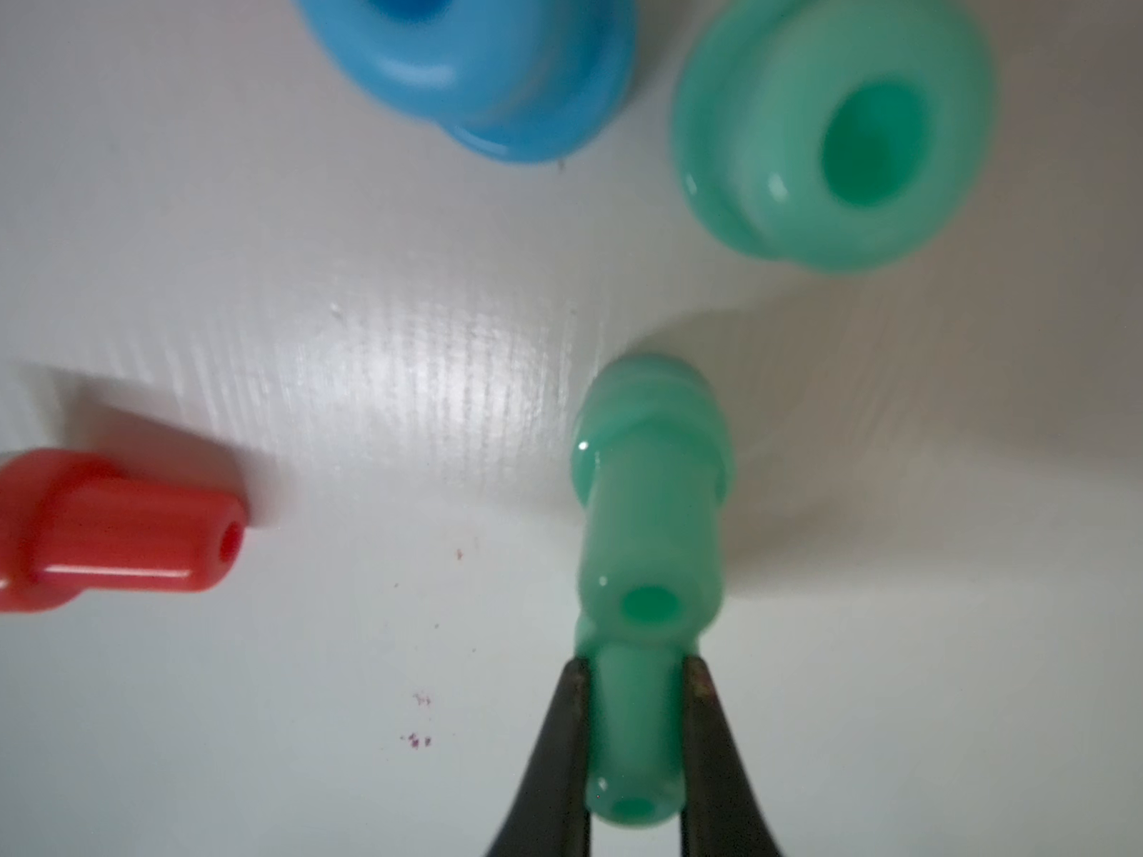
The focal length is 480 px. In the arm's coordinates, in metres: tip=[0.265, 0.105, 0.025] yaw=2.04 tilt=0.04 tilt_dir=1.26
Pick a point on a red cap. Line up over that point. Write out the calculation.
Red cap: pixel (63, 528)
Going straight down, the gripper lands at: (635, 601)
Error right in the picture ~ -0.097 m
Error up in the picture ~ 0.037 m
Picture right, in the arm's axes = (cos(yaw), sin(yaw)) = (cos(2.04), sin(2.04)) = (-0.452, 0.892)
Picture up, in the arm's axes = (-sin(yaw), cos(yaw)) = (-0.892, -0.452)
Move = error right * picture right + error up * picture up = -0.097 * (-0.452, 0.892) + 0.037 * (-0.892, -0.452) = (0.011, -0.103) m
Goal = tip + move = (0.265, 0.105) + (0.011, -0.103) = (0.276, 0.002) m
Length of the move = sqrt(0.011**2 + (-0.103)**2) = 0.104 m
Lined up before the move (within 0.02 m)? 0.104 >= 0.02, so no
